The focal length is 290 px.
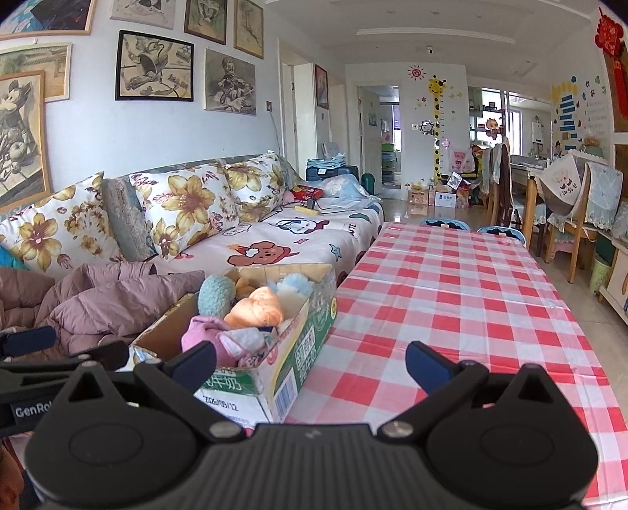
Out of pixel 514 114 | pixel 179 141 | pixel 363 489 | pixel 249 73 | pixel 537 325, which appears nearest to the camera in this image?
pixel 363 489

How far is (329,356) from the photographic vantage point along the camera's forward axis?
1.413 ft

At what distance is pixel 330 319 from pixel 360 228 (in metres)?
1.035

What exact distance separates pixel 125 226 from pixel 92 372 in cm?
115.0

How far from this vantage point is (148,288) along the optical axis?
0.585 m

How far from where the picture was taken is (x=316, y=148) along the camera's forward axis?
3.016 metres

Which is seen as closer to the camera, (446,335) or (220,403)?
(220,403)

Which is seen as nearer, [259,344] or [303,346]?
[259,344]

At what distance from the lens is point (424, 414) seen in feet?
0.198

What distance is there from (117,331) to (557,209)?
8.288 feet

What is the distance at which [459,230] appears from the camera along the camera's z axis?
1053 mm

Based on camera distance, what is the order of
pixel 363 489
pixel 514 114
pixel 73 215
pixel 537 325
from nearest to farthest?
pixel 363 489, pixel 537 325, pixel 73 215, pixel 514 114

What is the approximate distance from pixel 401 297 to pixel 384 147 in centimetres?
493.2

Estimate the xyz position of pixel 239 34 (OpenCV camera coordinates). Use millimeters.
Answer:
(-515, -1692, 1486)

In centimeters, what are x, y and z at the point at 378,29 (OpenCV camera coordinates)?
(71.8, -267.1, 227.6)

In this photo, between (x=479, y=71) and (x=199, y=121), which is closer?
(x=199, y=121)

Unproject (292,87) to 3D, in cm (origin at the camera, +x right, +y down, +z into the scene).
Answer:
(-22.7, -208.5, 277.1)

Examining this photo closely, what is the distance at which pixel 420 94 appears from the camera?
3.463 m

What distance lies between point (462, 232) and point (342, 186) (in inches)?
45.15

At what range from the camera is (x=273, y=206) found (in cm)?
164.2

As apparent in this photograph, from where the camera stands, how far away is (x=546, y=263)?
1787mm

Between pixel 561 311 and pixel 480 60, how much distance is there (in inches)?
160.27

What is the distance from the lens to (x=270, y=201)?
1.600m
